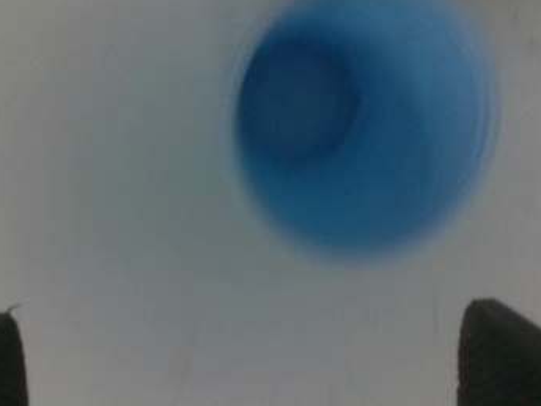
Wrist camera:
1. Now determine: pixel x=530, y=18 or pixel x=387, y=16, which is farther from the camera? Use a full sentence.
Comparing pixel x=530, y=18 with pixel x=387, y=16, the object at greater depth is pixel x=530, y=18.
2. If you measured straight from pixel x=142, y=62 to the cup located at x=360, y=115 with a ruler, what would you get? Report lengths in millimetres. Use a full sentence.
The segment joining pixel x=142, y=62 and the cup located at x=360, y=115 has a length of 75 mm.
3. Is the separation between pixel x=10, y=87 and the camera under 400 mm?
Yes
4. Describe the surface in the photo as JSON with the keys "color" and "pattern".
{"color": "light grey", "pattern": "plain"}
5. Guess how far the cup located at x=360, y=115 is from the lens. Report lengths in millimetres. Use a full sentence.
The cup located at x=360, y=115 lies at roughly 241 mm from the camera.
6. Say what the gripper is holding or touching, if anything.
Nothing, as far as can be seen
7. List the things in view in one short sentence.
A blue cup is on a pale surface, with two dark gripper fingertips at the lower edges.
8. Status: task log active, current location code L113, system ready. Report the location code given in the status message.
L113
